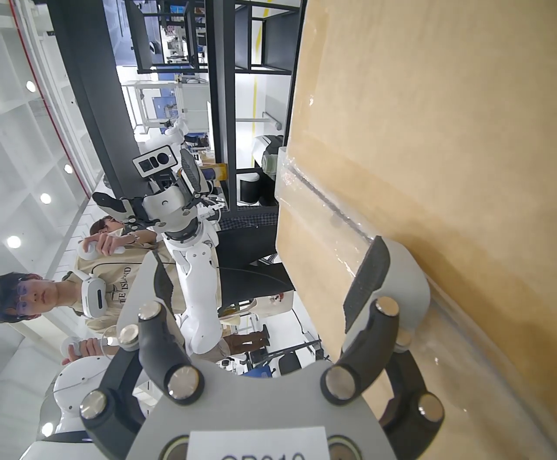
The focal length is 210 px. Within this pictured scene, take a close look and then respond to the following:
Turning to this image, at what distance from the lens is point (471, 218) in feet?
0.223

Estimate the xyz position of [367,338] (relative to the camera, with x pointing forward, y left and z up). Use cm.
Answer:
(6.7, -3.1, -3.5)

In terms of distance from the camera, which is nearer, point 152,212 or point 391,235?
point 391,235

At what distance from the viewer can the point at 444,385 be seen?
3.38 inches

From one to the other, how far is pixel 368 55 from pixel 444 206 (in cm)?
8.1

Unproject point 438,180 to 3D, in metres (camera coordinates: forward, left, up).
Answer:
(0.077, -0.064, 0.019)

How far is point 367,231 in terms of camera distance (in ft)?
0.397

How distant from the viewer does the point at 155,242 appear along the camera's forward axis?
2.732ft

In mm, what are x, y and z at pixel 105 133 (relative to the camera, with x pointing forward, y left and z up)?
(494, 410, 236)

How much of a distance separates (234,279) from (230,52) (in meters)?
0.715

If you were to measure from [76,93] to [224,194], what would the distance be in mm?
471

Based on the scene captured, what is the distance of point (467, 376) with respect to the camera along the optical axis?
0.250 feet

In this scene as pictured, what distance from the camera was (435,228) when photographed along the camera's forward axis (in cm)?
8.2

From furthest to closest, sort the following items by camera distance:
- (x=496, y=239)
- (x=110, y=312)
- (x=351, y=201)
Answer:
(x=110, y=312) > (x=351, y=201) > (x=496, y=239)

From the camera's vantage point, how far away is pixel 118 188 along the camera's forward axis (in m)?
0.552

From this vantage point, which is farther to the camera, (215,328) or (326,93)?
(215,328)

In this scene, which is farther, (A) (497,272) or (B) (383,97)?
(B) (383,97)

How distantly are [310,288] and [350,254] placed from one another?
77 millimetres

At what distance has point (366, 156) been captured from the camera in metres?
0.111

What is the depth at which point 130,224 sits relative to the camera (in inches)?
11.30

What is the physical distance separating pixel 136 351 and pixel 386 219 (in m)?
0.122

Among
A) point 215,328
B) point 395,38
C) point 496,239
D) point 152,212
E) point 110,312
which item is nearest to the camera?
point 496,239

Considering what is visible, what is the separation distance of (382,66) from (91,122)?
0.604 meters
